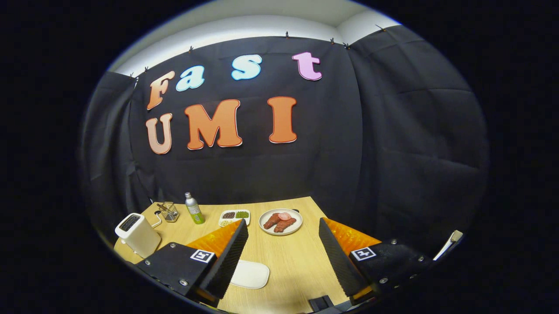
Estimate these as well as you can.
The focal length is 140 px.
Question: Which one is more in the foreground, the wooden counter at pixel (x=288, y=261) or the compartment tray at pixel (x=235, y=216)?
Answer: the wooden counter

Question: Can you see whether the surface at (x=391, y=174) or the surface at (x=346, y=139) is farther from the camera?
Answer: the surface at (x=346, y=139)

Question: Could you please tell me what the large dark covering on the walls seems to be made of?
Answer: It seems to be made of black fabric, hanging like a curtain.

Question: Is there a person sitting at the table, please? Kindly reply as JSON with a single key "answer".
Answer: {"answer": "no"}

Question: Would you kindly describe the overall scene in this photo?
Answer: A fisheye view looks past two gripper fingers with orange parts toward a pale table holding a plate of reddish-brown food, a divided dish, a bottle and a few other items. Behind the table hang dark drapes decorated with large colourful letters.

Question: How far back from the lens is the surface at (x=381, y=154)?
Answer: about 68.9 centimeters

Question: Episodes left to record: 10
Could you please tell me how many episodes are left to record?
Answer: 10 episodes

